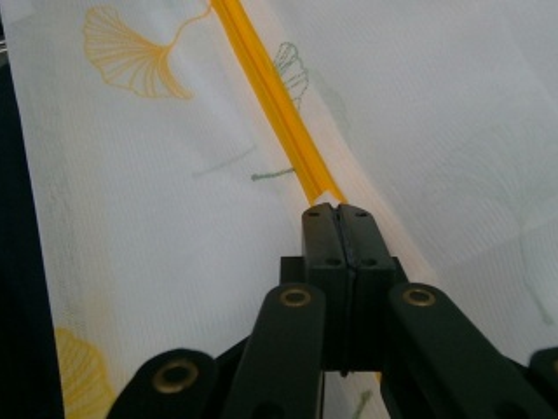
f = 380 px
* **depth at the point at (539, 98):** 130 mm
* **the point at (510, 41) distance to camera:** 136 mm
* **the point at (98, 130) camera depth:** 150 mm
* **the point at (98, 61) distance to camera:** 160 mm
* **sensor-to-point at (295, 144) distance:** 142 mm
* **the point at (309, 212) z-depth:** 97 mm
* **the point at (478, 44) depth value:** 138 mm
